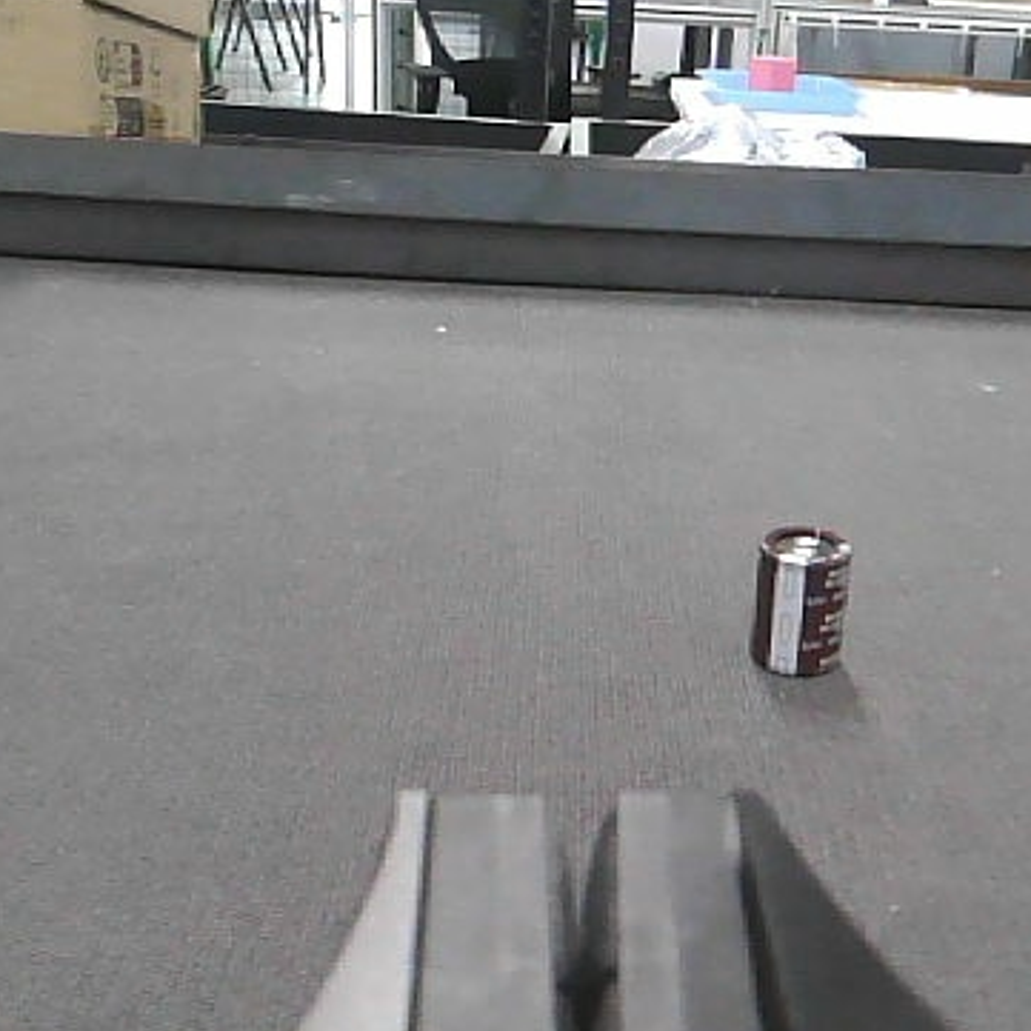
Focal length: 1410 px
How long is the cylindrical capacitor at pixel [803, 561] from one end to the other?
~0.048 m
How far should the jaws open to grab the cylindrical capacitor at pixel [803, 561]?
~0.027 m
